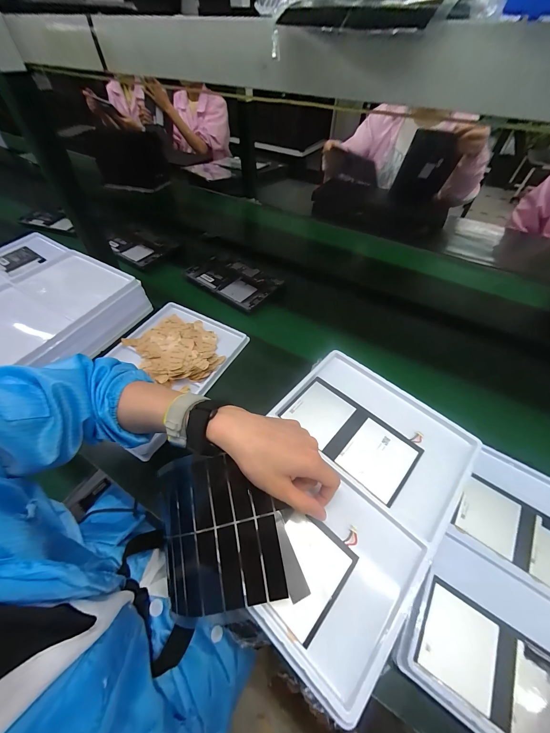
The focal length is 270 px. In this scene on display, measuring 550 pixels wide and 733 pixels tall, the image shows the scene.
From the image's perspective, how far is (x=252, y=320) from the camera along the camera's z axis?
67.6 centimetres

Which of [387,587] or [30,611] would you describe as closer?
[30,611]

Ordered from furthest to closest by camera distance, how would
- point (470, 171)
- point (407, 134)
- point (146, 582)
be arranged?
point (407, 134) > point (470, 171) > point (146, 582)

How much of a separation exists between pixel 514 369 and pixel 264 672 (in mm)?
982

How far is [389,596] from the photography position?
0.892ft

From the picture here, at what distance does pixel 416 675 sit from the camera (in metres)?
0.296

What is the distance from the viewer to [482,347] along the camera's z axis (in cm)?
69.1

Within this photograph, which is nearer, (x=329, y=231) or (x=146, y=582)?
(x=146, y=582)

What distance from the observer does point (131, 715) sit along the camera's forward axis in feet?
0.745

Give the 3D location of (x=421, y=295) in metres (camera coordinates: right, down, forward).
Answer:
(0.457, -0.222, 0.839)

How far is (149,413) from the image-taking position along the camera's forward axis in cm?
30.8

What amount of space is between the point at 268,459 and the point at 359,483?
0.137 m

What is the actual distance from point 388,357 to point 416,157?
0.714 metres

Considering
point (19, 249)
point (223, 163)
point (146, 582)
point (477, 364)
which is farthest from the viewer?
point (223, 163)

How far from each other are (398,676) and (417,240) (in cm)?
114.0

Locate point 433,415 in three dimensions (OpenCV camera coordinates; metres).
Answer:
(0.225, 0.069, 0.379)

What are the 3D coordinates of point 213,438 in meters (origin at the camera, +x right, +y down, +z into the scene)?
(-0.061, 0.072, 0.266)

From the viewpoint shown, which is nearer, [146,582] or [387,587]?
[387,587]

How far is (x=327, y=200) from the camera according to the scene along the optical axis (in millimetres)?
1044

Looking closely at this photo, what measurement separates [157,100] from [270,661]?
250.2 cm

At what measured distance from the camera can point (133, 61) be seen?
1.311ft

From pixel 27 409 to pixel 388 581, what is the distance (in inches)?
16.43

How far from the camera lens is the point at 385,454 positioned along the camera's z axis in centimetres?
34.8
